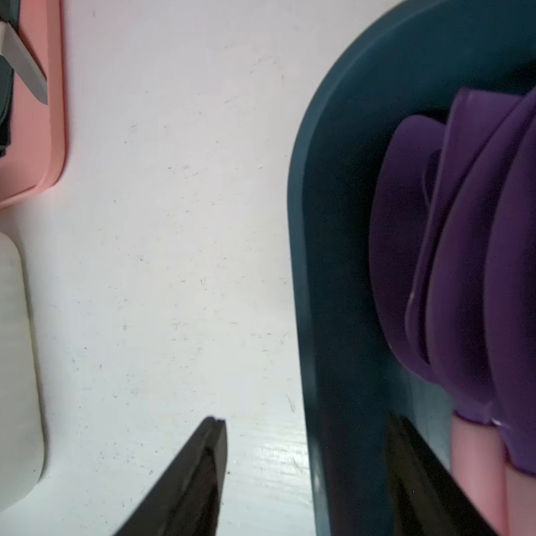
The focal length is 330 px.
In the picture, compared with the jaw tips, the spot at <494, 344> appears higher.
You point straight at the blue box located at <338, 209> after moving 13 mm right and 44 mm up.
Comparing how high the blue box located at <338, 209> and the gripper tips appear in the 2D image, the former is higher.
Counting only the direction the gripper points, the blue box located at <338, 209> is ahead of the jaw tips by 53 mm.
